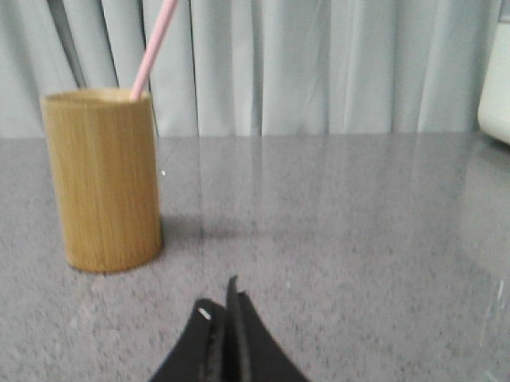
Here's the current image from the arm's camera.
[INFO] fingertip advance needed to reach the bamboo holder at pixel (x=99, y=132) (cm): 21.3
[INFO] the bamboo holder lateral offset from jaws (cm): left 8.5
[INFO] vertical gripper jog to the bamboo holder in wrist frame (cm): up 1.0
